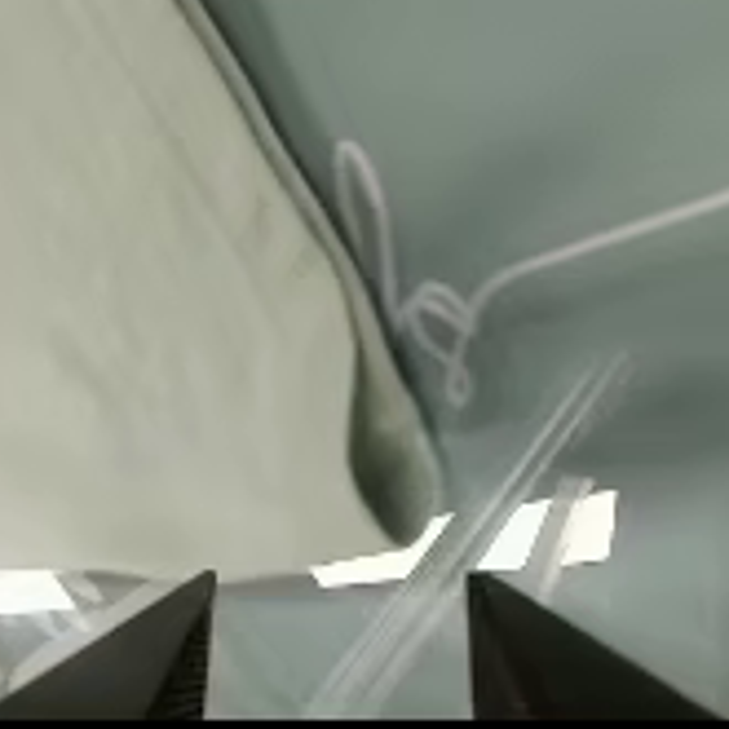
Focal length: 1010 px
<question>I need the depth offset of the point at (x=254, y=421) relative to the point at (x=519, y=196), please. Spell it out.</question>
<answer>six centimetres</answer>
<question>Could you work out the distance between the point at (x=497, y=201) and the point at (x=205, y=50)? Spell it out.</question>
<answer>five centimetres</answer>
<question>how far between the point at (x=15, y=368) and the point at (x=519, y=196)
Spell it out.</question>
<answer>fifteen centimetres</answer>
